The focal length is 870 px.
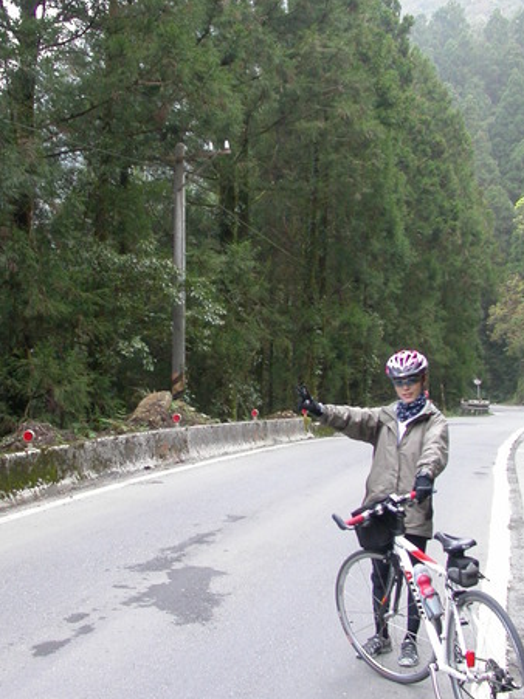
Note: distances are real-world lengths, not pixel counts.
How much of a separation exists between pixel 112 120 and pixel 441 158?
1388 inches

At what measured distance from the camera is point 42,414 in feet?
63.3

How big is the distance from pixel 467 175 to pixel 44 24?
48.4 m

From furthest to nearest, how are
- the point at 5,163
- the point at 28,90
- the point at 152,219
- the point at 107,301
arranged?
the point at 152,219, the point at 107,301, the point at 28,90, the point at 5,163

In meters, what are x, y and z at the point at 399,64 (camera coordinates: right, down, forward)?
(7.14, -14.84, 45.30)

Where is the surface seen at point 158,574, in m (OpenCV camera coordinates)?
(-0.83, 1.82, 7.08)

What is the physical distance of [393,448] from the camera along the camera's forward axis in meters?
4.93

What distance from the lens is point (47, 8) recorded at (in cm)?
1836

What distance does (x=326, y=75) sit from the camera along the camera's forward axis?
30.3 m

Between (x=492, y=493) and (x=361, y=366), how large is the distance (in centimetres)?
2978

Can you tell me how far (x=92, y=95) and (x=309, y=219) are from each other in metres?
17.3

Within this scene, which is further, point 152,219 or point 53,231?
point 152,219

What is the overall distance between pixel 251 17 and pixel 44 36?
40.6 feet

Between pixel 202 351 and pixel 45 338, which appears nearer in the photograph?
pixel 45 338

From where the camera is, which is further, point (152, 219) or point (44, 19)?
point (152, 219)

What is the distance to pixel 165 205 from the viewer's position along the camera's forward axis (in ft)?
92.6

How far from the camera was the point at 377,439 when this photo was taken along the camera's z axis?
16.6 ft

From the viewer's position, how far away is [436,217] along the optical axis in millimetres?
48307

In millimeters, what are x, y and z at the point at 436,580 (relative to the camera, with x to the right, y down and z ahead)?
(1384, 1833, 6986)

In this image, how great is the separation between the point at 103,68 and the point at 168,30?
1767mm

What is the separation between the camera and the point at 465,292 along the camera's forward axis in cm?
5911

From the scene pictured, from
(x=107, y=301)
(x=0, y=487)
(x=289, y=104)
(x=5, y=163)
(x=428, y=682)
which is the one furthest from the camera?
(x=289, y=104)

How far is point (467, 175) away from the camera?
202 ft
